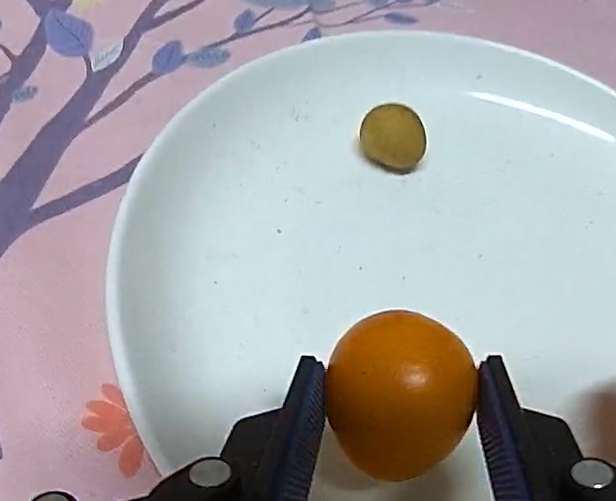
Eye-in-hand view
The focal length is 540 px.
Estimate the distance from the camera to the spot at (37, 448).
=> 14.4 cm.
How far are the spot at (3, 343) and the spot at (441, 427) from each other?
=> 14.6 cm.
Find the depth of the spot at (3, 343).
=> 16.4 cm.
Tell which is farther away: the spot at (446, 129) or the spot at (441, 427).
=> The spot at (446, 129).
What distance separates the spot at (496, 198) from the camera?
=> 21.5 cm.
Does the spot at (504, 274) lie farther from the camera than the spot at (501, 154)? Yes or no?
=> No.
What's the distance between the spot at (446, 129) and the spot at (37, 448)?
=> 20.9 cm.
